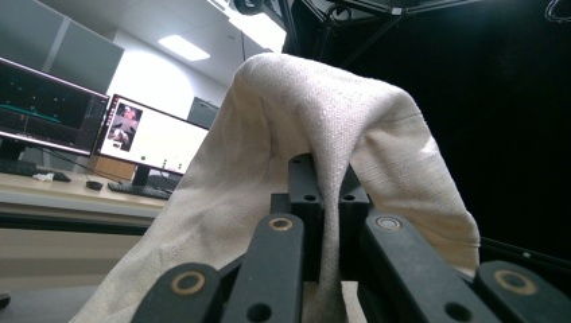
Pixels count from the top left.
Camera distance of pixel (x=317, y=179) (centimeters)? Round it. 10 centimeters
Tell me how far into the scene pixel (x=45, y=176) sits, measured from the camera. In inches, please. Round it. 50 inches
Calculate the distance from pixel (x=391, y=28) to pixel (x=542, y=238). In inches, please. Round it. 44 inches
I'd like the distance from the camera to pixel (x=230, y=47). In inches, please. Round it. 194 inches
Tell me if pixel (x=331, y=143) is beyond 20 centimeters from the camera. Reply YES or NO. NO
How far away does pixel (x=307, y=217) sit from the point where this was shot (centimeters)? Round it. 8 centimeters
